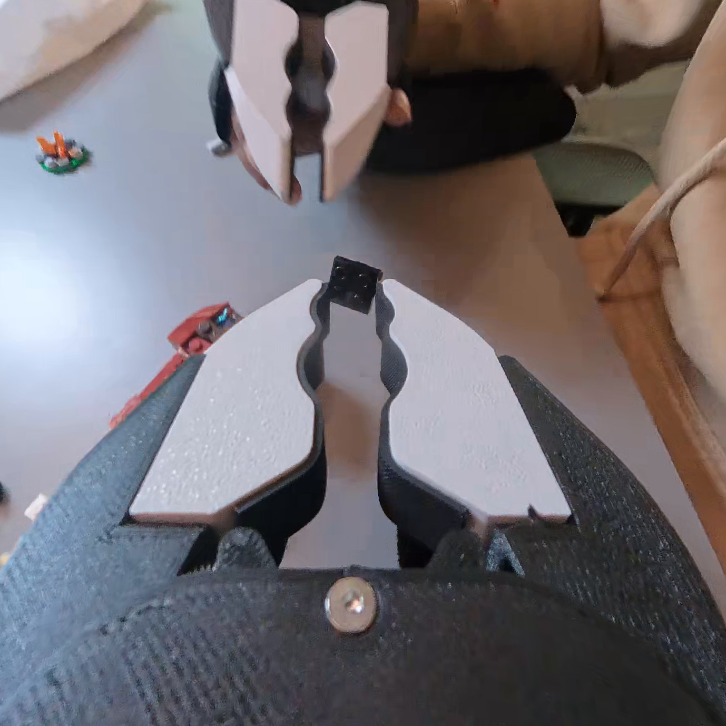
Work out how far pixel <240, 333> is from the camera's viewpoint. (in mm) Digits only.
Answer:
101
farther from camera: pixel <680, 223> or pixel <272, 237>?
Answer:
pixel <272, 237>
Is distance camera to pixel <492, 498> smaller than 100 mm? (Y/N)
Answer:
Y.
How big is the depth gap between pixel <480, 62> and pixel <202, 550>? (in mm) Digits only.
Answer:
245
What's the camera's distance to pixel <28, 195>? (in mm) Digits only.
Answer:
275
